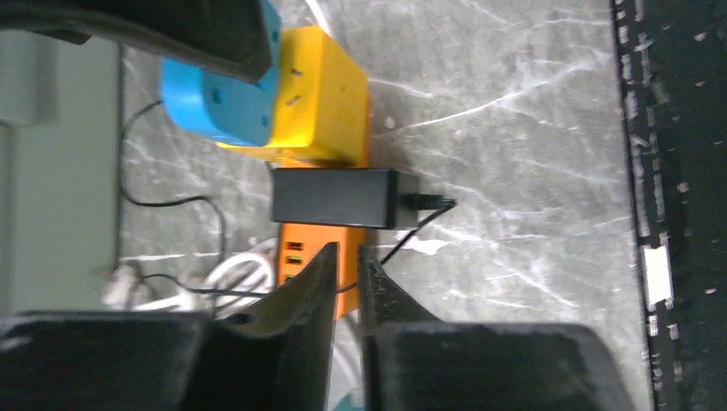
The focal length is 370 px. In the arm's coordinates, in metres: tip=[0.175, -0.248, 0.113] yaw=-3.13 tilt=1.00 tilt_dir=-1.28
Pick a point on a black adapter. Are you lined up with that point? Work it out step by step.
Black adapter: pixel (346, 197)
Spot straight below the gripper: (415, 243)
Error right in the image: about -0.014 m
Error up in the image: about 0.025 m
Image right, in the arm's axes = (cos(yaw), sin(yaw)) = (cos(-3.13), sin(-3.13)) = (-1.000, -0.012)
Image up, in the arm's axes = (-sin(yaw), cos(yaw)) = (0.012, -1.000)
Move = error right * image right + error up * image up = -0.014 * (-1.000, -0.012) + 0.025 * (0.012, -1.000) = (0.014, -0.025) m
New position = tip + move = (0.175, -0.248) + (0.014, -0.025) = (0.189, -0.273) m
Length of the move = sqrt(0.014^2 + (-0.025)^2) = 0.029 m
Lined up (within 0.02 m)? 0.029 >= 0.02, so no
